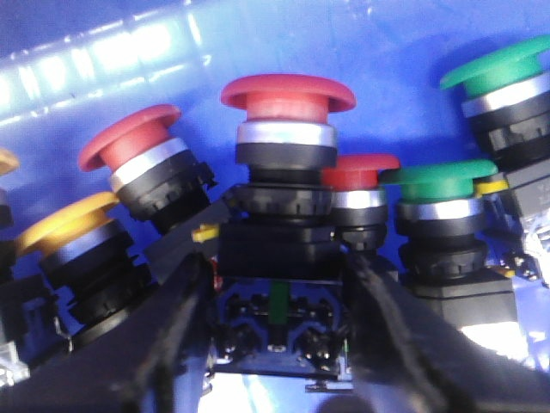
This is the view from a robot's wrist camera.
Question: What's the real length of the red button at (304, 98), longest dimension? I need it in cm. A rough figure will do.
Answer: 4 cm

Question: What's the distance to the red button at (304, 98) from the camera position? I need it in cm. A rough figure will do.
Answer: 11 cm

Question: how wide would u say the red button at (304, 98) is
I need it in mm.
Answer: 11 mm

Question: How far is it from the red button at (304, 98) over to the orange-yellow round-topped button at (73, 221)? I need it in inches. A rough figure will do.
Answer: 3 in

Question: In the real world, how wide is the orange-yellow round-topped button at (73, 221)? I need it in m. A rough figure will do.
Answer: 0.01 m

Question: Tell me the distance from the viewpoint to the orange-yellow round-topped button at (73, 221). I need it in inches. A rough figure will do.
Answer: 5 in

